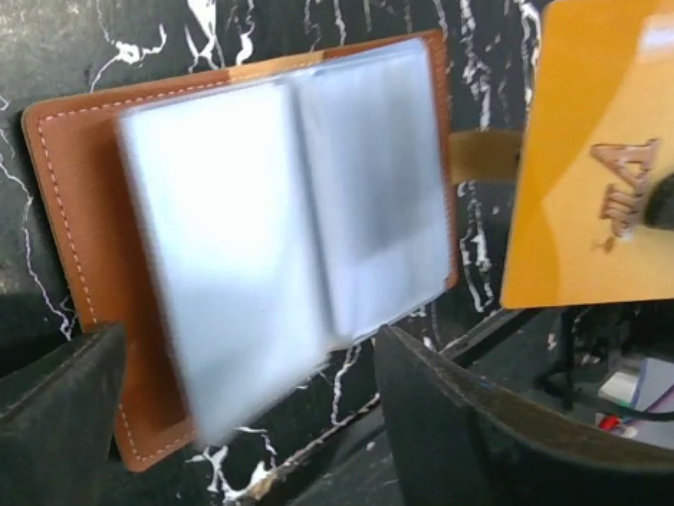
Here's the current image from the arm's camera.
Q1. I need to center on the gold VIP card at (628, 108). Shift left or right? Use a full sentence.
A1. To center on the gold VIP card at (628, 108), the arm must translate right.

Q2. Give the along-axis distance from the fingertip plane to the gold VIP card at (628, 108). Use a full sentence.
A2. Looking down the gripper's axis, the fingertips are behind the gold VIP card at (628, 108) by 3.5 cm.

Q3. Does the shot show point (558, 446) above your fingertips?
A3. No.

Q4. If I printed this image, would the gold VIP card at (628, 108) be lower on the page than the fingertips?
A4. No.

